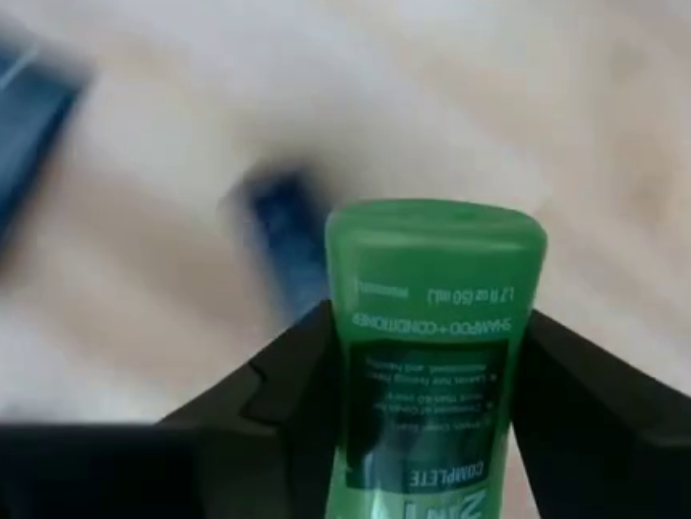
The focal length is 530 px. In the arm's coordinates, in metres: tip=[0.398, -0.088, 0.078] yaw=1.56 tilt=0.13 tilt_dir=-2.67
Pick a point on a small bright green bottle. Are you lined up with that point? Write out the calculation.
Small bright green bottle: at (432, 340)
Going straight down, the gripper lands at: (424, 319)
Gap right in the image ≈ 0.000 m
Gap up in the image ≈ 0.009 m (measured in the arm's xy plane; from this camera angle, the point appears below the landing spot)
Image right, in the arm's axes = (cos(yaw), sin(yaw)) = (cos(1.56), sin(1.56)) = (0.011, 1.000)
Image up, in the arm's axes = (-sin(yaw), cos(yaw)) = (-1.000, 0.011)
Move = gap right · image right + gap up · image up = 0.000 · (0.011, 1.000) + 0.009 · (-1.000, 0.011) = (-0.009, 0.000) m
New position = tip + move = (0.398, -0.088) + (-0.009, 0.000) = (0.389, -0.088) m
Length of the move = √((-0.009)² + 0.000²) = 0.009 m
Lined up (within 0.02 m)? 0.009 < 0.02, so yes
